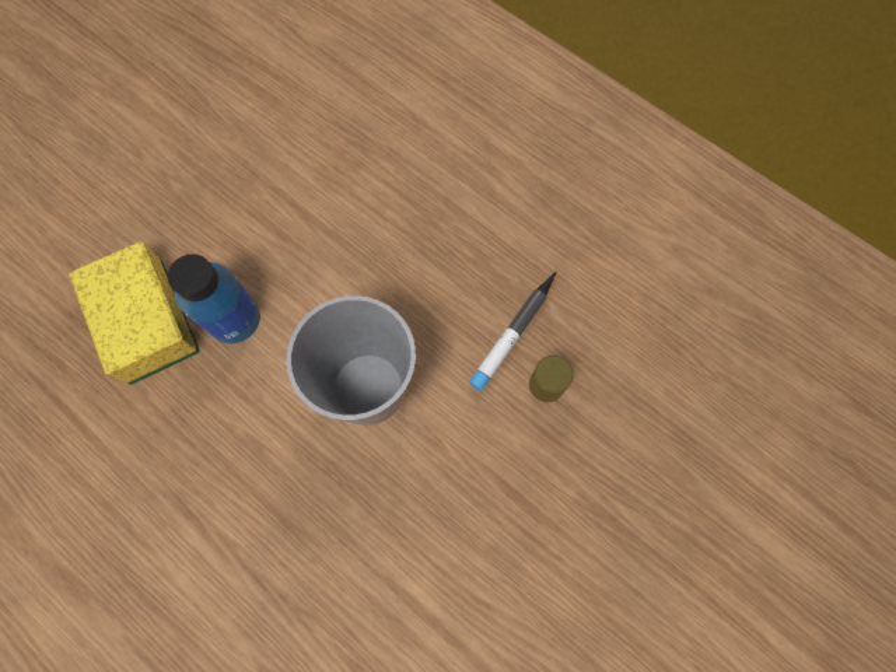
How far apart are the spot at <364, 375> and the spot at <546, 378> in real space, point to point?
about 14.1 cm

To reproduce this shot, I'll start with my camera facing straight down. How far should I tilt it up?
about 18°

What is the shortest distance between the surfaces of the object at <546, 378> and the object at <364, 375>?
about 9.2 cm

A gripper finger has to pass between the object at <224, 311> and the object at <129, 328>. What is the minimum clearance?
about 1.2 cm

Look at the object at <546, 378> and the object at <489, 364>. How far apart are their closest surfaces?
about 2.4 cm

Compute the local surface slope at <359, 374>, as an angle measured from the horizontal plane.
about 0°

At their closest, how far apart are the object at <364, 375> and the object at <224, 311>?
about 6.7 cm

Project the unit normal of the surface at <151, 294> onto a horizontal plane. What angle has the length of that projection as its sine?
about 1°

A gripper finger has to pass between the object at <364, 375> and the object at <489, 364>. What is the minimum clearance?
about 4.9 cm

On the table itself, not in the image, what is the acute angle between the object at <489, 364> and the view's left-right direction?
about 55°

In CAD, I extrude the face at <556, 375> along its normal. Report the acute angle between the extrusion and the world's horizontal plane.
about 90°

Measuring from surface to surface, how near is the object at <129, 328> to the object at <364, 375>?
about 10.5 cm

